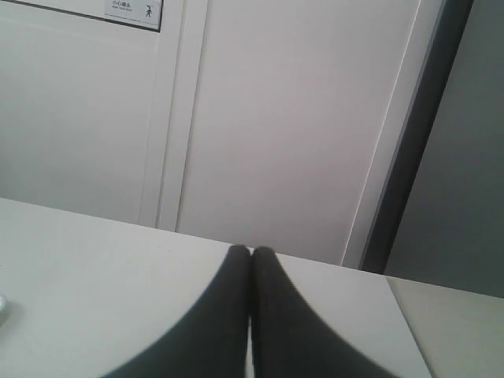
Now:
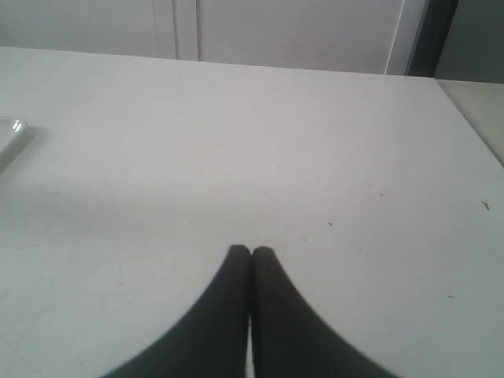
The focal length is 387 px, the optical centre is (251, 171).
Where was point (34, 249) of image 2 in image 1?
out of view
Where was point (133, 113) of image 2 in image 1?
[108, 293]
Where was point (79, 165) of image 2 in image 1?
[48, 357]
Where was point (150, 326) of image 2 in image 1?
out of view
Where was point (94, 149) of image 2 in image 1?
[65, 336]
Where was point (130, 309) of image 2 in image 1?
out of view
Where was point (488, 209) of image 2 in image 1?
out of view
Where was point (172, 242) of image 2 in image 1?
out of view
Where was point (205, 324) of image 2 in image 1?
on the gripper
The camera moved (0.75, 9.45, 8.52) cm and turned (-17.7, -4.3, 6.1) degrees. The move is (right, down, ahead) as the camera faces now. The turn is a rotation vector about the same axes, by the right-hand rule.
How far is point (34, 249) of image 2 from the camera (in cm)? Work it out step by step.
Same point in image 1: out of view, so can't triangulate
Depth ~ 33.6 cm
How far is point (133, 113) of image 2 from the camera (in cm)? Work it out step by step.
Same point in image 1: (108, 293)
Lens distortion: small
Without the rotation = (108, 293) rotated by (17.7, 4.3, -6.1) degrees = (153, 180)
Shift in y = 180 - 113 = 67 px
Pixels from centre = 180 - 171 = 9 px
Depth = (focal length * move down - pixels from centre * move ahead) / shift = (387 * 9.45 - 9 * 8.52) / 67 = (3657.15 - 76.68) / 67 = 3580.47 / 67 = 53.4 cm
